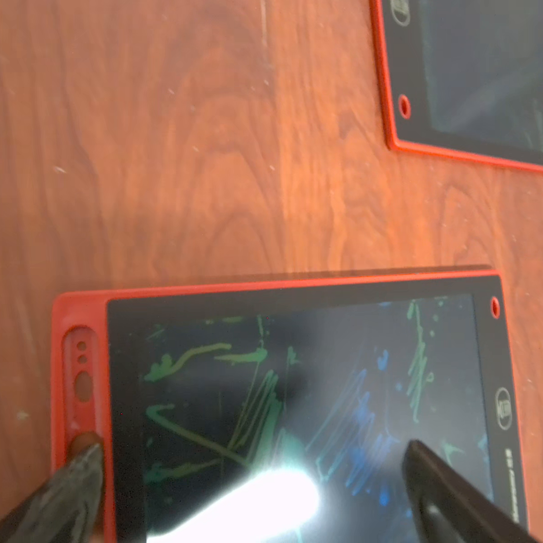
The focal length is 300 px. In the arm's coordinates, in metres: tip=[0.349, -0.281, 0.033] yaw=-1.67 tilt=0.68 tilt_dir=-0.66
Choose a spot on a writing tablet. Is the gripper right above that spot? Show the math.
Writing tablet: pixel (255, 397)
Going straight down, the gripper lands at: (244, 439)
Gap right in the image ≈ 0.005 m
Gap up in the image ≈ 0.013 m
Image right, in the arm's axes = (cos(yaw), sin(yaw)) = (cos(-1.67), sin(-1.67)) = (-0.099, -0.995)
Image up, in the arm's axes = (-sin(yaw), cos(yaw)) = (0.995, -0.099)
Move = gap right · image right + gap up · image up = 0.005 · (-0.099, -0.995) + 0.013 · (0.995, -0.099) = (0.012, -0.006) m
New position = tip + move = (0.349, -0.281) + (0.012, -0.006) = (0.361, -0.287) m
Length of the move = √(0.012² + (-0.006)²) = 0.013 m
Lined up (within 0.02 m)? 0.013 < 0.02, so yes
